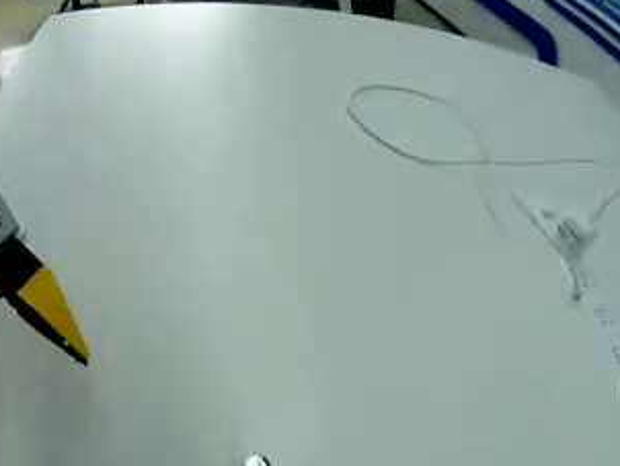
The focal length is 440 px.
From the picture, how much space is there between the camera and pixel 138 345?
238 millimetres

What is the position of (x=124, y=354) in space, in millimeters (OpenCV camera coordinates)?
(-109, 71, 232)

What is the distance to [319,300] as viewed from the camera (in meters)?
0.288

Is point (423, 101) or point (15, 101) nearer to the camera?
point (15, 101)

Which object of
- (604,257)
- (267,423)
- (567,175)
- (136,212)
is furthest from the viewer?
(567,175)

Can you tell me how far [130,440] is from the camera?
7.86 inches

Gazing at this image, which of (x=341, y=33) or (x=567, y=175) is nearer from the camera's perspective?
(x=567, y=175)

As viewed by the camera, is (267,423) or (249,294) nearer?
(267,423)

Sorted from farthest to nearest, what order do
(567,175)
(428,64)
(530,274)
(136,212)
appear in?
(428,64), (567,175), (530,274), (136,212)

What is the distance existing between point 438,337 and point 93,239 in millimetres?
255

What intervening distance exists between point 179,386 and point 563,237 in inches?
14.57

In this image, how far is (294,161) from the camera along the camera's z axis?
379 mm

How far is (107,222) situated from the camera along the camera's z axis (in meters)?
0.293

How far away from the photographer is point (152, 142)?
362 mm

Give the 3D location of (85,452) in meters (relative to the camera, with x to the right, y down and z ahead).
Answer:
(-0.118, 0.118, 0.188)

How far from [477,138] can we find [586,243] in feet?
0.605

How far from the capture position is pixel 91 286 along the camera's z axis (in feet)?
0.841

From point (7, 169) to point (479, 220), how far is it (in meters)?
0.428

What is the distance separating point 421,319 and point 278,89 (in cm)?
29.3

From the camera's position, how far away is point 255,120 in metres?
0.411

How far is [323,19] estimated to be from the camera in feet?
2.111

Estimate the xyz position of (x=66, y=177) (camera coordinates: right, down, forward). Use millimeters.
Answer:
(-198, -51, 316)

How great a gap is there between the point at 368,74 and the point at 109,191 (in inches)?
14.19
